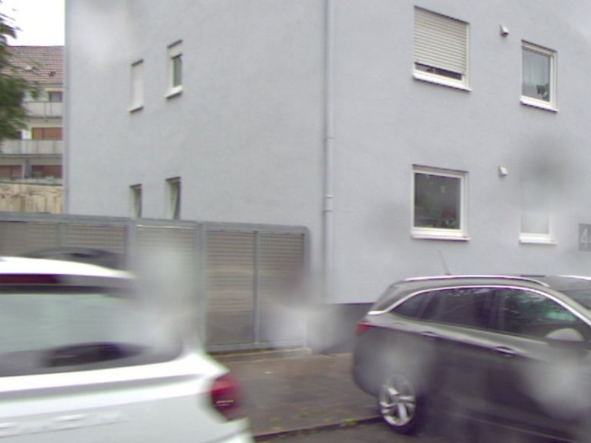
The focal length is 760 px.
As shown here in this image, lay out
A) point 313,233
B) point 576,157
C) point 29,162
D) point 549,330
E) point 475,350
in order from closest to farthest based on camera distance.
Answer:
point 549,330
point 475,350
point 313,233
point 576,157
point 29,162

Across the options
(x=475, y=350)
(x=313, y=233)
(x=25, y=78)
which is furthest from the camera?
(x=313, y=233)

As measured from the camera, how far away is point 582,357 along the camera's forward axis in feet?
18.2

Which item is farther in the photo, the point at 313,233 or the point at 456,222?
the point at 456,222

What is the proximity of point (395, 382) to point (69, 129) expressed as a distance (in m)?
16.6

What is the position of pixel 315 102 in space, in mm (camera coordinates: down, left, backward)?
(-1811, -359, -12361)

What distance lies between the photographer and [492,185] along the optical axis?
14.6m

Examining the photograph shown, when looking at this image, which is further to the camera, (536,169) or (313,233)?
(536,169)

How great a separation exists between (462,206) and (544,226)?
8.60 ft

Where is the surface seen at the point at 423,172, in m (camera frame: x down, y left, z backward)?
(-0.87, -2.39, -13.98)

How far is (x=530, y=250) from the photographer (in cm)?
1529

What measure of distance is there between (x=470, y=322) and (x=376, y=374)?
134 centimetres

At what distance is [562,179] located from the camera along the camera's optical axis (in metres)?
15.9

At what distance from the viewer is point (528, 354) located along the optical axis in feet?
19.6

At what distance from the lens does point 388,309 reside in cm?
764

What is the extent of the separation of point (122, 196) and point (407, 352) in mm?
12686

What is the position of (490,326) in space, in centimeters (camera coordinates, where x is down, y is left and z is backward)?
(86, -168, -636)

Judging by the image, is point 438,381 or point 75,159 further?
point 75,159

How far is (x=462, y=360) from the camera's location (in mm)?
6484

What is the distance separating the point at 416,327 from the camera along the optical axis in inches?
281

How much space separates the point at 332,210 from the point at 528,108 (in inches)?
219

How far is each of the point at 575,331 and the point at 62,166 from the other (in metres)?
18.4

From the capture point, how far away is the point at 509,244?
14.9m
